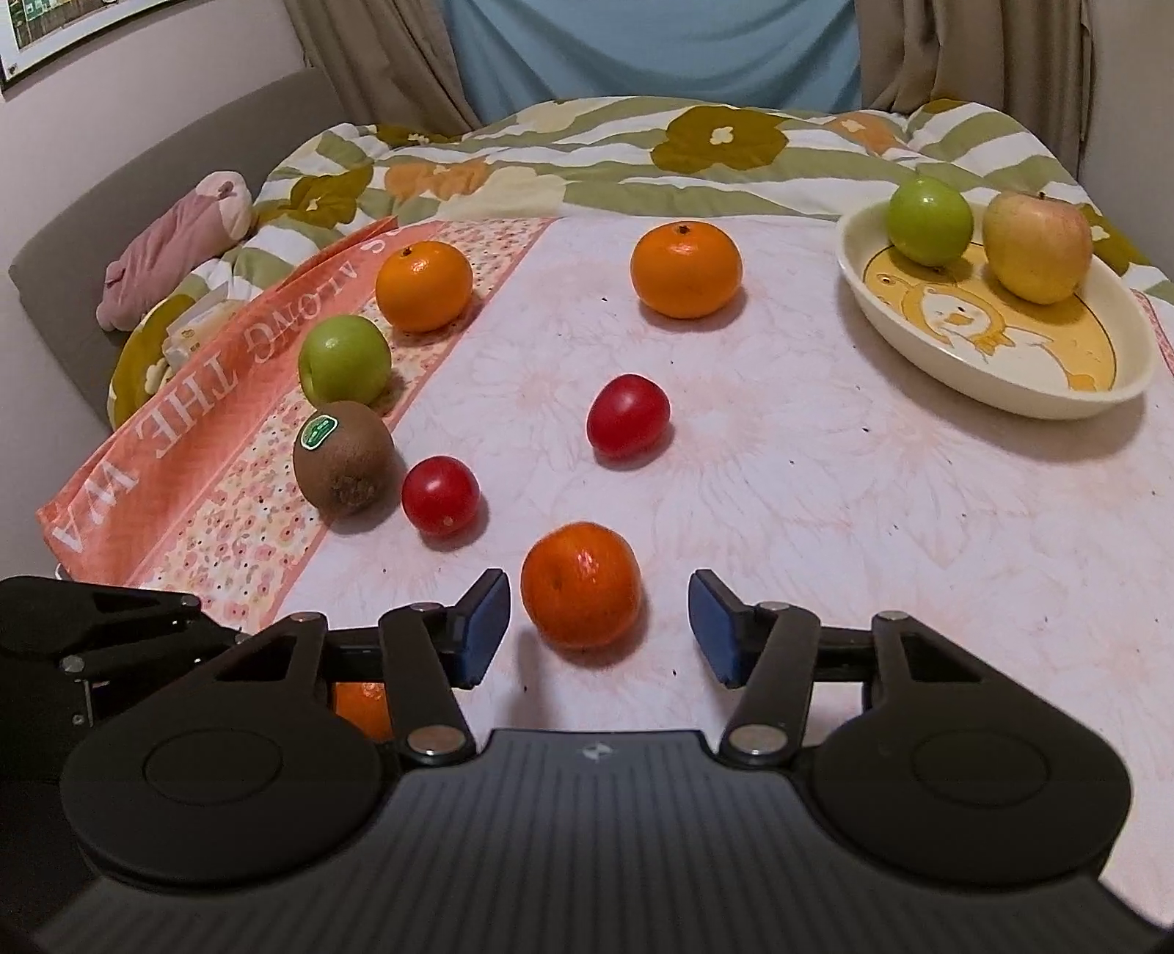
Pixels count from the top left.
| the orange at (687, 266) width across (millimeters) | 57 |
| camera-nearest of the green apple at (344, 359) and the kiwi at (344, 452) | kiwi |
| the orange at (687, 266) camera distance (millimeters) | 258 |
